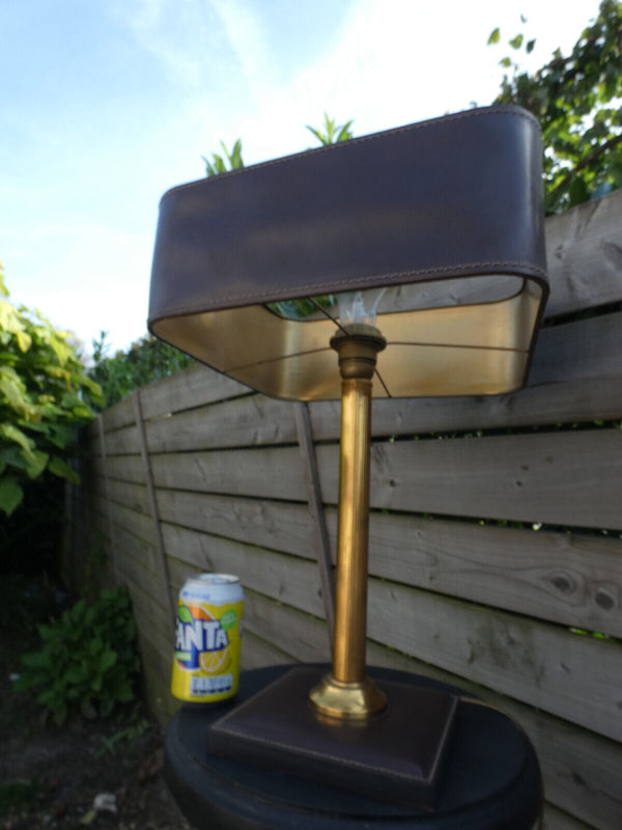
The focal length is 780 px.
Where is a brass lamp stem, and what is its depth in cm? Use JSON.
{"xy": [354, 533], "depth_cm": 64.2}
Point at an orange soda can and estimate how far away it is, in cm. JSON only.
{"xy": [207, 638], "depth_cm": 69.1}
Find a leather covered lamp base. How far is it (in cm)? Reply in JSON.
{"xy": [344, 745], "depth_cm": 57.2}
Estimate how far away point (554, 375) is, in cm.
70.4
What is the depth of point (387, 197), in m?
0.52
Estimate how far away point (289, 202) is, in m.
0.54
